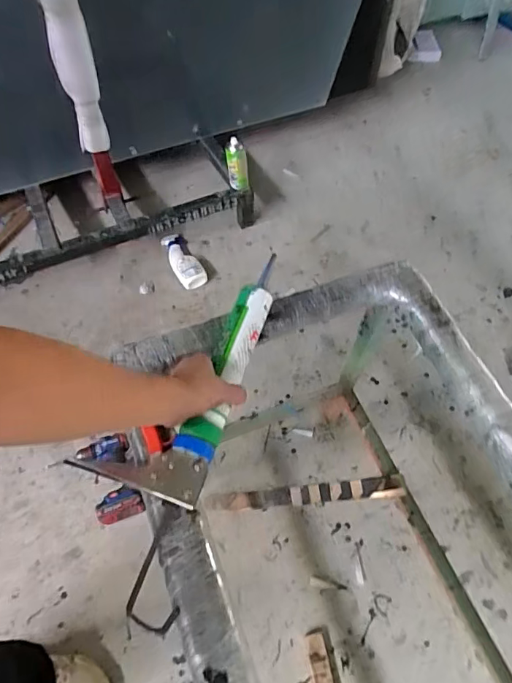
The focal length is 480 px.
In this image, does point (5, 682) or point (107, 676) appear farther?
point (107, 676)

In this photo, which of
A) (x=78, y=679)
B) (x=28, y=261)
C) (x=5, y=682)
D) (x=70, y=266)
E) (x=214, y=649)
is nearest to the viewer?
(x=214, y=649)

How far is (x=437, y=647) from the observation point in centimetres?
120.3

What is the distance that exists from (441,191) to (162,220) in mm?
1184

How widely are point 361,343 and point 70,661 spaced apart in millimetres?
977

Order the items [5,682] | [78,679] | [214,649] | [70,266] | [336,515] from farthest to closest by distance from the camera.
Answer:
[70,266] → [336,515] → [78,679] → [5,682] → [214,649]

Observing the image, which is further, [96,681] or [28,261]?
[28,261]

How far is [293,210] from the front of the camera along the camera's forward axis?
1898 mm

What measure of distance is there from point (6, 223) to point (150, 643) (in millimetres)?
1599

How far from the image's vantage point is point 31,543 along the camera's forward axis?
1.289 m

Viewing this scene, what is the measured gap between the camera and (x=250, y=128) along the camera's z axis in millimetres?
1968

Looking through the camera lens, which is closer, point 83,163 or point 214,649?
point 214,649

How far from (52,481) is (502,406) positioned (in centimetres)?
118.8

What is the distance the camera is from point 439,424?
4.938ft

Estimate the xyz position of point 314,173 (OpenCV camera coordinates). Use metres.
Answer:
(0.247, -0.713, 1.986)

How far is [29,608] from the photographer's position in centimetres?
121.5

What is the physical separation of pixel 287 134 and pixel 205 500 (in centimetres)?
155.1

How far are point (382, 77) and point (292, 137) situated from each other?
61.2cm

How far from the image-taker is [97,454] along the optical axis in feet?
4.443

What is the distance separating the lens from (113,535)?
128.5 centimetres

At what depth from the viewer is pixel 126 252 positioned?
1.797 metres

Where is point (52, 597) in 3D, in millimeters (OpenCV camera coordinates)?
(-513, 641, 1229)

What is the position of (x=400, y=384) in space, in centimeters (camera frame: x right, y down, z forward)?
(46.6, 13.7, 155.2)
